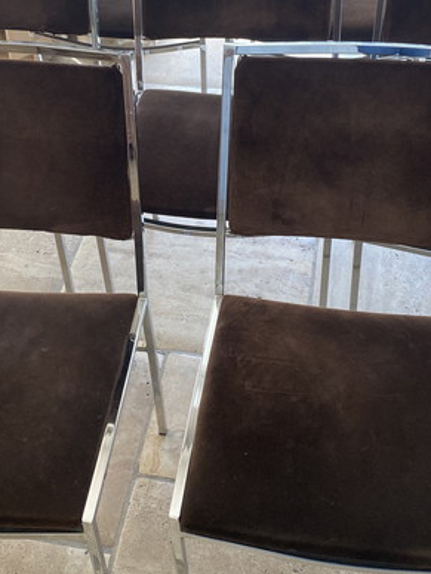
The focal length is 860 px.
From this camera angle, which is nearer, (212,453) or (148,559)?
(212,453)

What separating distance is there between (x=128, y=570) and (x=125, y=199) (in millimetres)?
657

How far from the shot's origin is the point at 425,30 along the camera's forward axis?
1752 millimetres

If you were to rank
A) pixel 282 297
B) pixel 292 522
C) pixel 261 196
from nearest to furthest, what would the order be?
pixel 292 522 → pixel 261 196 → pixel 282 297

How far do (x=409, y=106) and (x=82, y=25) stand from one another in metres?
0.97

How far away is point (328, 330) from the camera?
135cm

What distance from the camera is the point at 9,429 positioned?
124 centimetres

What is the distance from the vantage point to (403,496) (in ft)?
3.79

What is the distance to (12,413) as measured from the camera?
126cm

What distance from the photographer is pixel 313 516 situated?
114 centimetres

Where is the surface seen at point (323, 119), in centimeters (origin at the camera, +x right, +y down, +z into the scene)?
(16, -25, 128)

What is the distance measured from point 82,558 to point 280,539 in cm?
56

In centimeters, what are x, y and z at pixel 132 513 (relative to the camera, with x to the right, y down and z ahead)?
(-15, 41, 162)

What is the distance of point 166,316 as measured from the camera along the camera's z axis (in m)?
1.96

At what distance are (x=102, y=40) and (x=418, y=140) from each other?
1192 millimetres

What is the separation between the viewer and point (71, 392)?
1283 mm

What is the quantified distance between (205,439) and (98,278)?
92 centimetres

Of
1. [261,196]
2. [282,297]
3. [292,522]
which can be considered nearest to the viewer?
[292,522]

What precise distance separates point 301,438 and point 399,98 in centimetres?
51

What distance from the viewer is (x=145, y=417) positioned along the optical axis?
5.80ft

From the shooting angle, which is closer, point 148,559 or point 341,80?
point 341,80

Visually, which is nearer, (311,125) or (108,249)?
(311,125)

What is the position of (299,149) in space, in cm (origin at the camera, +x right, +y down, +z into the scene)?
(13, -21, 131)
